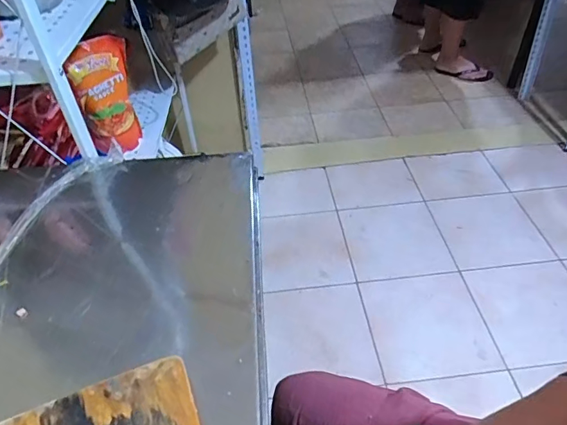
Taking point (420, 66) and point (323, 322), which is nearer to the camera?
point (323, 322)

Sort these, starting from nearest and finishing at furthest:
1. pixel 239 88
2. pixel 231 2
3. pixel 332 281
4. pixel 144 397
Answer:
pixel 144 397 < pixel 231 2 < pixel 332 281 < pixel 239 88

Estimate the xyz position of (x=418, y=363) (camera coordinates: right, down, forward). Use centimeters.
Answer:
(34.5, 38.3, 119.7)

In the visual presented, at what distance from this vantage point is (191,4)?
38.66 inches

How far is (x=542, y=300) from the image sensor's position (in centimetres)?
124.6

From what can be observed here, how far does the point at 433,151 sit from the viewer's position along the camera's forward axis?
1.70 metres

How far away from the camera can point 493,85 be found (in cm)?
193.7

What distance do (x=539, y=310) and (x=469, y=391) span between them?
0.31m

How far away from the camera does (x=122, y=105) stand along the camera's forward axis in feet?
3.25

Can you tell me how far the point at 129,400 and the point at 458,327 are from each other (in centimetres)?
104.6

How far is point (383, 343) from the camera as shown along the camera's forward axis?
1233 millimetres

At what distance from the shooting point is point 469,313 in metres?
1.25

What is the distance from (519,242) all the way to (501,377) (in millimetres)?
442

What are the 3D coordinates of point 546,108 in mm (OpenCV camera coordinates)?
(1067, -424, 1863)

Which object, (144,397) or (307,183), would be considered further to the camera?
(307,183)

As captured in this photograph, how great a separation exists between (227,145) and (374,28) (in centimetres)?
122.4

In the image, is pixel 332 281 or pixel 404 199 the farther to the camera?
pixel 404 199

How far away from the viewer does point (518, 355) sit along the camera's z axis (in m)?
1.15

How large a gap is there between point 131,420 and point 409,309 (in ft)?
3.39

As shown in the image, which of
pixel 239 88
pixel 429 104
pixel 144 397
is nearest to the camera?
pixel 144 397

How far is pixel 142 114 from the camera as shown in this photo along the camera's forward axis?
1.19 m

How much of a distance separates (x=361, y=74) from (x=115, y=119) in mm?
1457

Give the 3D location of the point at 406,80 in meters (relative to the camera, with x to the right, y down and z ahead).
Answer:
(0.555, -0.598, 2.069)
